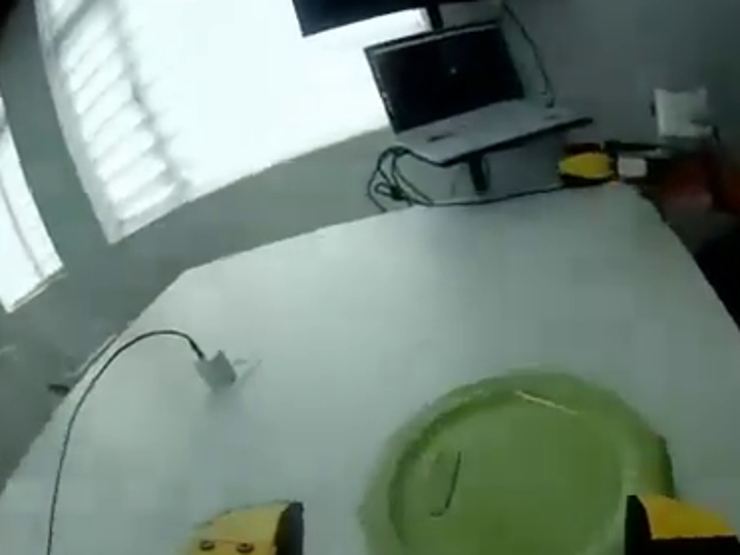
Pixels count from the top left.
Prompt: Which is farther from the spot the photo was taken from, the spot at pixel (325, 313) or the stand at (478, 174)?
Response: The stand at (478, 174)

Prompt: depth from camera for the white table at (404, 313)
In inches, please. Roughly is fine. Write numbers in words.
Response: Twenty-one inches

Prompt: If you measured from the camera, would the spot at pixel (538, 84) or the spot at pixel (390, 370) be closer?
Response: The spot at pixel (390, 370)

Prompt: In this picture, how far from the camera is the spot at pixel (307, 482)? In inches, please. Roughly is fine. Write numbers in words.
Response: Thirteen inches

Prompt: For my depth test, please say which of the spot at pixel (599, 116) and the spot at pixel (643, 227) is the farther object.
Response: The spot at pixel (599, 116)

Prompt: Calculate the distance from the spot at pixel (325, 313) to the spot at pixel (599, 116). In inches, please. Roughly is fine. Write numbers in words.
Response: Thirty-five inches

Prompt: Find the depth of the spot at pixel (623, 251). In inches, please. Roughly is fine. Write numbers in words.
Response: Eighteen inches

Prompt: how far is it the white table at (404, 313) to the stand at (478, 174)
In inches, please. Roughly is fine. Write numbers in words.
Response: Twenty-six inches

